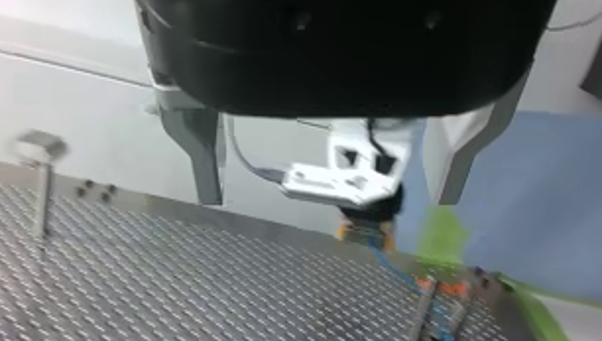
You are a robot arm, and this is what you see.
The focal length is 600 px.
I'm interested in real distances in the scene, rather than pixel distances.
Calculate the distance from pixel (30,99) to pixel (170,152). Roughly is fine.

Approximately 0.30 m.

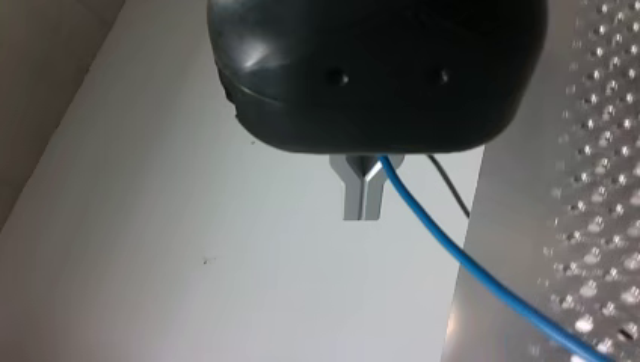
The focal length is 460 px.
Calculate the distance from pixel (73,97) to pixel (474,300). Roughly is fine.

Approximately 2.27 m.

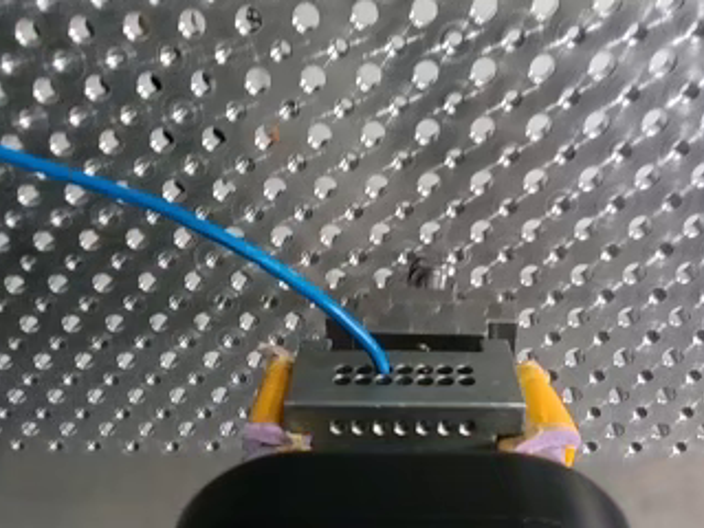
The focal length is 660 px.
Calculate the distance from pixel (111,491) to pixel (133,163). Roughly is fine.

Approximately 0.18 m.

